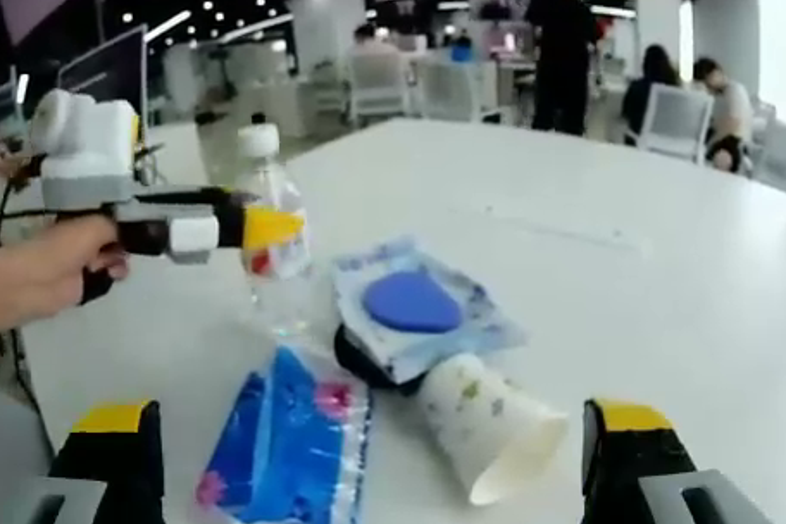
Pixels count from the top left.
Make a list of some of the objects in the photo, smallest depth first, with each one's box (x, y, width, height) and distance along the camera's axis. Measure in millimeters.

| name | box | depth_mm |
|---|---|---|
| white paper cup | [415, 353, 152, 152] | 155 |
| white blue plastic packet | [333, 238, 193, 146] | 251 |
| clear plastic bottle | [236, 124, 76, 212] | 268 |
| black round object | [334, 324, 90, 72] | 287 |
| blue oval object | [362, 269, 100, 65] | 314 |
| white chair | [417, 60, 81, 62] | 2310 |
| white chair | [348, 52, 64, 74] | 2728 |
| white chair | [600, 55, 26, 24] | 3935 |

